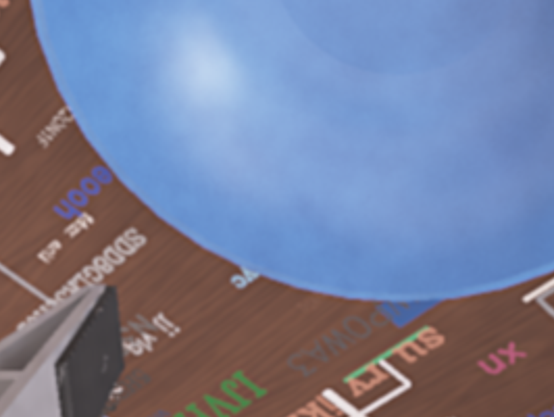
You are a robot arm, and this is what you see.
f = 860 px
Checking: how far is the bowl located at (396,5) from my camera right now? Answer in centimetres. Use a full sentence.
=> Seen from the camera, the bowl located at (396,5) lies at a depth of 26.7 centimetres.
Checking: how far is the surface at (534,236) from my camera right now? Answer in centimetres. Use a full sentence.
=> Seen from the camera, the surface at (534,236) lies at a depth of 26.2 centimetres.
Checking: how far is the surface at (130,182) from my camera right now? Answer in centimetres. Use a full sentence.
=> Seen from the camera, the surface at (130,182) lies at a depth of 26.2 centimetres.
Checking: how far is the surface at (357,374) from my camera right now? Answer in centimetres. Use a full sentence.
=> Seen from the camera, the surface at (357,374) lies at a depth of 37.1 centimetres.
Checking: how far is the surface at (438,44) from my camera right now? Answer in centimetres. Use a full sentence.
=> Seen from the camera, the surface at (438,44) lies at a depth of 27.2 centimetres.
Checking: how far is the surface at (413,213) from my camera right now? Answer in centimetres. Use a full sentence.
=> Seen from the camera, the surface at (413,213) lies at a depth of 28.2 centimetres.
